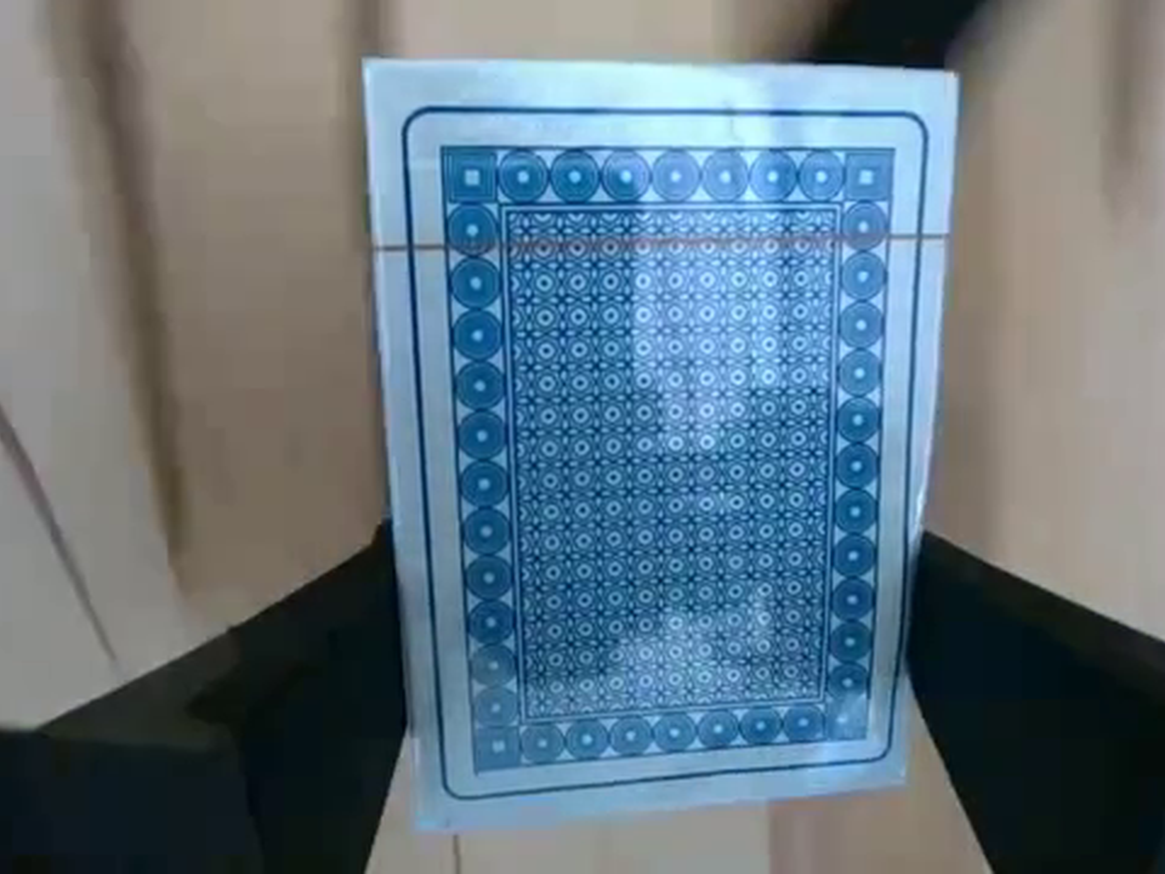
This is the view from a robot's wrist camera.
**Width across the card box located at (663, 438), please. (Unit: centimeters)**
6.3 centimetres

